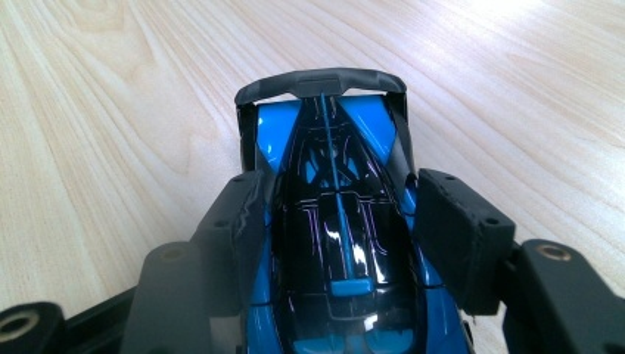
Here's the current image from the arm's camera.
The z-distance from the camera to the blue toy car at (330, 221) is 8.5 cm.
From the viewpoint of this photo, the surface at (43, 322) is 4.8 cm away.
The surface at (484, 167) lies at roughly 14.5 cm from the camera.
The actual distance between the surface at (468, 132) and the blue toy car at (330, 221) is close to 10.5 cm.
The distance from the camera to the surface at (257, 182) is 8.6 cm.
The camera's distance to the surface at (468, 132) comes out to 15.5 cm.
